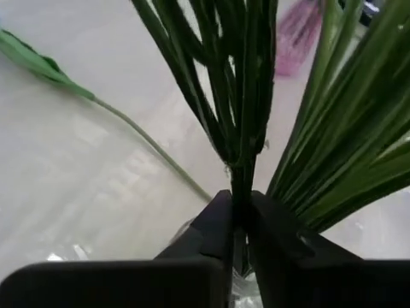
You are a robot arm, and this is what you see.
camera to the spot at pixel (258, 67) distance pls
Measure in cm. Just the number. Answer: 8.3
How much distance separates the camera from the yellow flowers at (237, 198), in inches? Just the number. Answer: 3.8
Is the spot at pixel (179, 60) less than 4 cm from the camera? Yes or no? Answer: No.
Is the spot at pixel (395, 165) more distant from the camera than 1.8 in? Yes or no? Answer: Yes.
